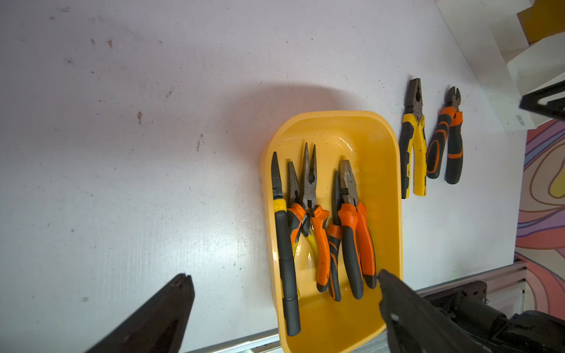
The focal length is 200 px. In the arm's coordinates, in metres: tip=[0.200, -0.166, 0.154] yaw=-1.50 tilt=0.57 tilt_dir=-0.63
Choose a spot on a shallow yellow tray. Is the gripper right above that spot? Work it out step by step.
Shallow yellow tray: pixel (356, 136)
Going straight down, the gripper lands at: (235, 215)
Error right in the picture ≈ 0.155 m
Error up in the picture ≈ 0.088 m
Picture right, in the arm's axes = (cos(yaw), sin(yaw)) = (cos(-1.50), sin(-1.50)) = (0.071, -0.997)
Picture up, in the arm's axes = (-sin(yaw), cos(yaw)) = (0.997, 0.071)
Move = error right × picture right + error up × picture up = 0.155 × (0.071, -0.997) + 0.088 × (0.997, 0.071) = (0.099, -0.148) m
New position = tip + move = (0.200, -0.166) + (0.099, -0.148) = (0.299, -0.314) m
Length of the move = √(0.099² + (-0.148)²) = 0.178 m
Lined up (within 0.02 m)? 0.178 ≥ 0.02, so no
